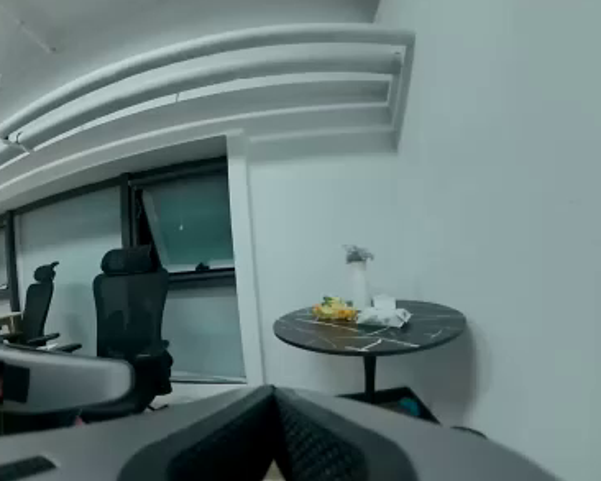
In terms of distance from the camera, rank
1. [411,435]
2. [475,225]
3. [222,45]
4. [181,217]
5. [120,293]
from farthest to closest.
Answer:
[181,217] → [120,293] → [222,45] → [475,225] → [411,435]

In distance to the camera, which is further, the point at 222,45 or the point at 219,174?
the point at 219,174

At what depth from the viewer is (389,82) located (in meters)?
1.42

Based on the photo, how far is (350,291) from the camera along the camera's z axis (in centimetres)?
144.3

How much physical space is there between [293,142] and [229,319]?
51.55 inches

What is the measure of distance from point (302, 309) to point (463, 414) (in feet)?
3.05

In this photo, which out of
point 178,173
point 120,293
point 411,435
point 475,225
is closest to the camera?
point 411,435

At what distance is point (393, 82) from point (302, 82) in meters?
0.55

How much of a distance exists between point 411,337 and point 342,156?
45.05 inches

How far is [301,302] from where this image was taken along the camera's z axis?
4.699 feet

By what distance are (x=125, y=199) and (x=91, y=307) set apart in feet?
3.24

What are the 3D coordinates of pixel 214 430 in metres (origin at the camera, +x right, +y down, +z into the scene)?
(-0.026, 0.059, 0.061)

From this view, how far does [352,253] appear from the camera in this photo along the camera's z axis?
119.7 cm

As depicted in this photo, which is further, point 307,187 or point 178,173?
point 178,173

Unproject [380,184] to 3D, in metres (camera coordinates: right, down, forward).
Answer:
(0.488, -0.348, 1.496)

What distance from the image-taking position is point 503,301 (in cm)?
70.0

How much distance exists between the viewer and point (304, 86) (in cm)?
141.7

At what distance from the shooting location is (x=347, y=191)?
1.49 meters

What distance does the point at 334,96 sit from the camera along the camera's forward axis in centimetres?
153.0

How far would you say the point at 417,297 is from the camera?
1.36 meters

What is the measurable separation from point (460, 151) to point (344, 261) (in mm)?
836

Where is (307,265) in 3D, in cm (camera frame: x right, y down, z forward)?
(4.4, 14.4, 145.0)
